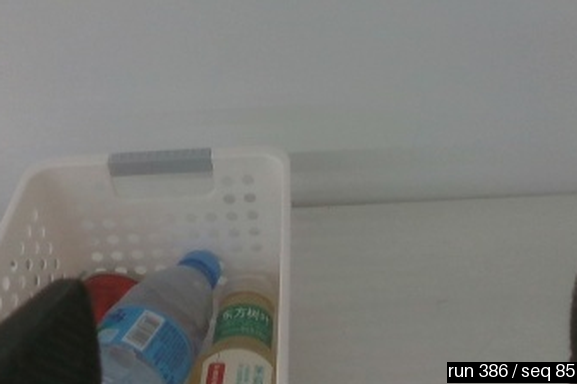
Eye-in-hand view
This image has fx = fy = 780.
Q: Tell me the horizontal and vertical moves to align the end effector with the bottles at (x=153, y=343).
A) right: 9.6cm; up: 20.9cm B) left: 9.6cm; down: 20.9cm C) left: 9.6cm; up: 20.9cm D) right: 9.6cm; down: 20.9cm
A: B
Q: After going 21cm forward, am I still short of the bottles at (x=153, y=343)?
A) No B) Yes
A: B
